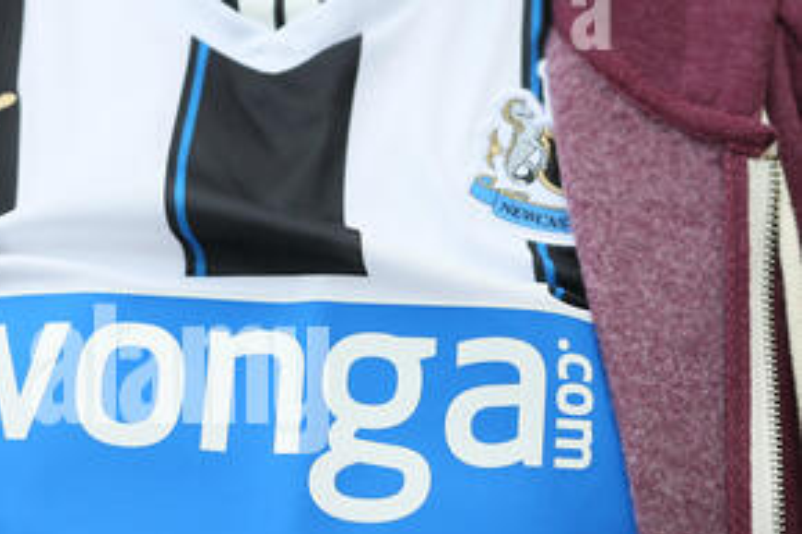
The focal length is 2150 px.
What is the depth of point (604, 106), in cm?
84.4
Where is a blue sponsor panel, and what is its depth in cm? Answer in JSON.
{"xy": [266, 466], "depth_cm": 81.4}
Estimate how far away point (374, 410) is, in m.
0.818
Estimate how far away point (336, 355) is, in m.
0.822
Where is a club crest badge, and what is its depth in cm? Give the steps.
Position in the image: (524, 172)
Edge pixels: (507, 98), (537, 239)
Size in the image = sqrt((537 - 507)^2 + (239 - 98)^2) = 144 px
Physical size: about 5.7 cm
Depth = focal length * physical size / size in the image = 2150 * 5.7 / 144 = 85.1 cm
